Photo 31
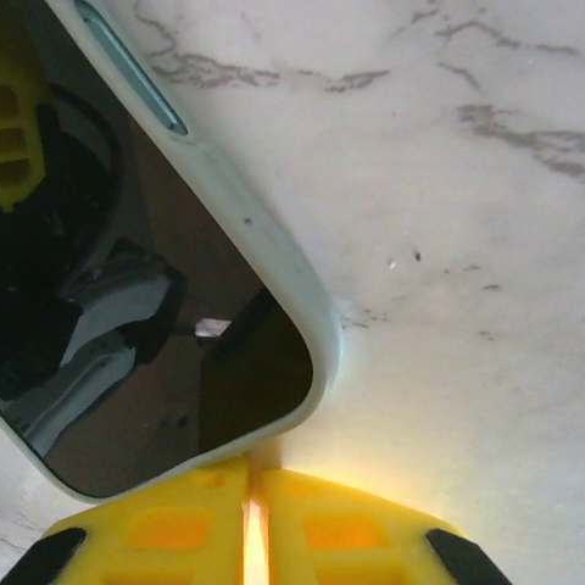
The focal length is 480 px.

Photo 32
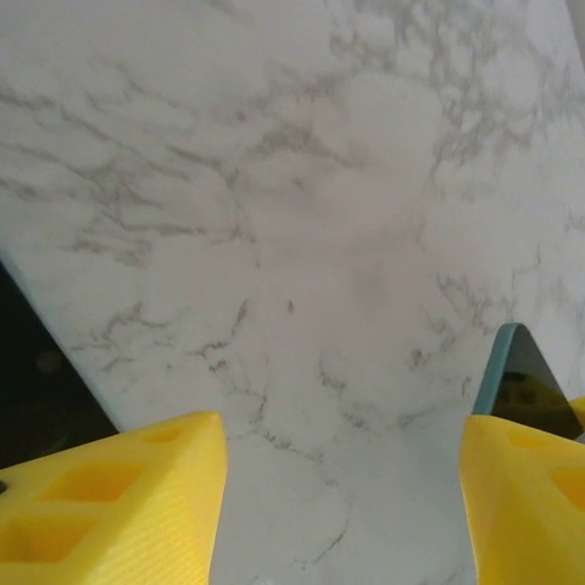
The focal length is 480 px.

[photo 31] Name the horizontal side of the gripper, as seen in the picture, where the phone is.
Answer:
Left.
